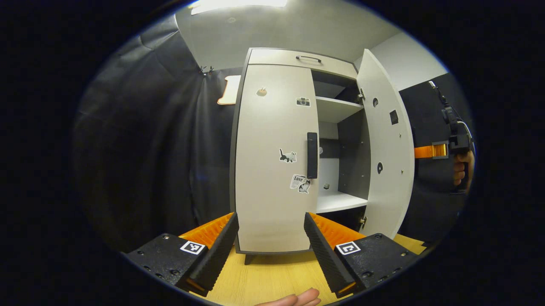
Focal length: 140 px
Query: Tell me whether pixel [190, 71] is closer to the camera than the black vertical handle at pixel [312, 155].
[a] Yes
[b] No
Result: b
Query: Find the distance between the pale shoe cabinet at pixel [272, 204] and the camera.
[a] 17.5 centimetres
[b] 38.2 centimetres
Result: b
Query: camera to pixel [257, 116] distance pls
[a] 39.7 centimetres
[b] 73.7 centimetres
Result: a
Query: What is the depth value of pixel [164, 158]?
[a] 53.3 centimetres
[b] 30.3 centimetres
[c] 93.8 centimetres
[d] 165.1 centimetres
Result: a
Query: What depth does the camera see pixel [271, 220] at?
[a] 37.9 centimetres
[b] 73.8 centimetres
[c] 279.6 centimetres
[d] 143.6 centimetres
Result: a
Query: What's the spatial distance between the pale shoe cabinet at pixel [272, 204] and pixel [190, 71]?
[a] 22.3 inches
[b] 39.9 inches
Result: b
